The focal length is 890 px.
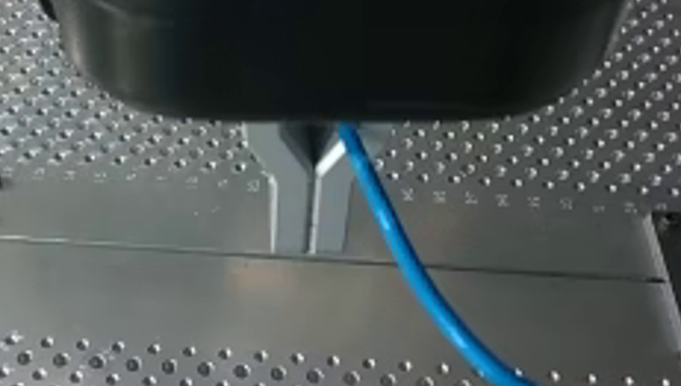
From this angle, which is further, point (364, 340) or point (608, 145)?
point (608, 145)

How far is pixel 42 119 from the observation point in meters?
0.59

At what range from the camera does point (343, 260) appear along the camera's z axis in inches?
21.46

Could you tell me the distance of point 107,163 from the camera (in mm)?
574

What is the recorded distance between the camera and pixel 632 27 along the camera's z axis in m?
0.72

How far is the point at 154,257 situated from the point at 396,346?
151 millimetres

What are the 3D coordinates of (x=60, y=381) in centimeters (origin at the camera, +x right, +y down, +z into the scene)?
(-15.0, 10.2, 47.1)

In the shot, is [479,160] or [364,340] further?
[479,160]

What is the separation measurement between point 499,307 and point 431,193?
9.1 centimetres

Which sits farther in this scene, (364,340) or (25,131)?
(25,131)

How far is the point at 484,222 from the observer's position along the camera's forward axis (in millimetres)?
575

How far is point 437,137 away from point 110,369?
27.2 centimetres

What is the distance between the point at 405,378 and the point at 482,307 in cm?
6.8

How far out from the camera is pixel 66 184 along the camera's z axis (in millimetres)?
560

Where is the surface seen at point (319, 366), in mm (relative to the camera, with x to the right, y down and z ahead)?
(-11, 96, 495)

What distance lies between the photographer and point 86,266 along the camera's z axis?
52.0 cm

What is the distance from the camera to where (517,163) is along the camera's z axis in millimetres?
611
